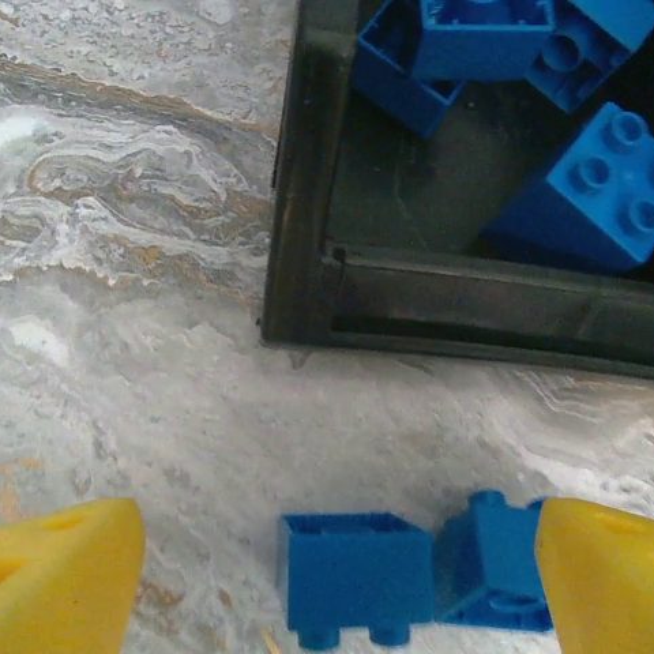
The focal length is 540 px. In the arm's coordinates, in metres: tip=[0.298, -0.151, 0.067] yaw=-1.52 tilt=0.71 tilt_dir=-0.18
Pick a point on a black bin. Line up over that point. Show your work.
Black bin: at (299, 177)
Going straight down, the gripper lands at: (308, 509)
Gap right in the image ≈ -0.010 m
Gap up in the image ≈ 0.062 m
Image right, in the arm's axes = (cos(yaw), sin(yaw)) = (cos(-1.52), sin(-1.52)) = (0.051, -0.999)
Image up, in the arm's axes = (-sin(yaw), cos(yaw)) = (0.999, 0.051)
Move = gap right * image right + gap up * image up = -0.010 * (0.051, -0.999) + 0.062 * (0.999, 0.051) = (0.061, 0.013) m
Target = tip + move = (0.298, -0.151) + (0.061, 0.013) = (0.359, -0.138) m
Distance to move = sqrt(0.061^2 + 0.013^2) = 0.062 m
Lined up before the move (within 0.02 m)? 0.062 >= 0.02, so no
